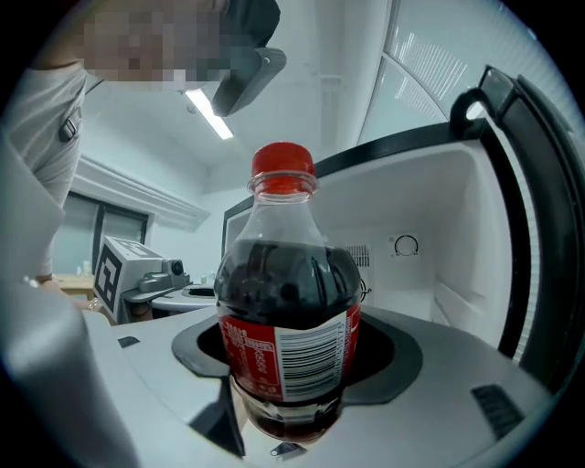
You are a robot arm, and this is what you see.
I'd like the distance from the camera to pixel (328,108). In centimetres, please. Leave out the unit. 161.4
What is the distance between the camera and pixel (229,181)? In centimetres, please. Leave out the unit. 260.6
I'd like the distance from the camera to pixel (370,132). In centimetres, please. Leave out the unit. 91.2
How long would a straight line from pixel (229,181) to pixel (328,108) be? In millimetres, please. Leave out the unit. 2236
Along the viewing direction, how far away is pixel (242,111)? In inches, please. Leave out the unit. 62.9
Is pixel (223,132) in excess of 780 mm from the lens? Yep.
